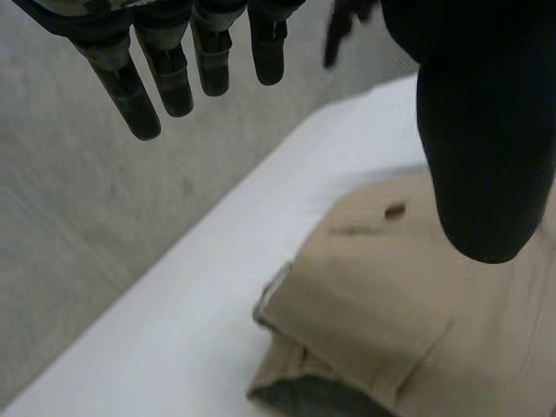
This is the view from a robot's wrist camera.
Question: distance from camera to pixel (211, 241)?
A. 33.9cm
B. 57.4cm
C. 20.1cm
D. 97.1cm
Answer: B

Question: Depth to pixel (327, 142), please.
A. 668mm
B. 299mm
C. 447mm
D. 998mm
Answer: A

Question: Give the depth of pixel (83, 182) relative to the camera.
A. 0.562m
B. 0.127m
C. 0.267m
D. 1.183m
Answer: A

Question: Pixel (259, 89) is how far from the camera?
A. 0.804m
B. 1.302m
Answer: A

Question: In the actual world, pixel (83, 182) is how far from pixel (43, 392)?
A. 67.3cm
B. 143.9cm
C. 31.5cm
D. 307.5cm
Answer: C

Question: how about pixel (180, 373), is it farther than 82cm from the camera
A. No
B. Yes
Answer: A

